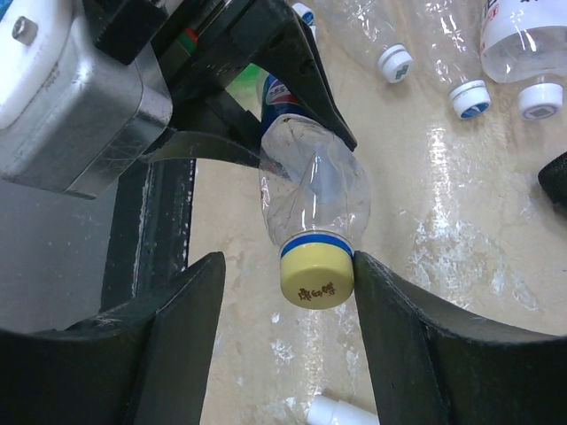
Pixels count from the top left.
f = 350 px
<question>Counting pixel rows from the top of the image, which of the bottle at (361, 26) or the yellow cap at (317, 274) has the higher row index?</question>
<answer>the yellow cap</answer>
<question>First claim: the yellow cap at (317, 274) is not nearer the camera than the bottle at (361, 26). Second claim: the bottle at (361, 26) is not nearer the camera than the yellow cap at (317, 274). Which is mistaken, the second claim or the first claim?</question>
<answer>the first claim</answer>
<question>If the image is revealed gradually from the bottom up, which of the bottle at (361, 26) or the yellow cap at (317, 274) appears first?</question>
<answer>the yellow cap</answer>
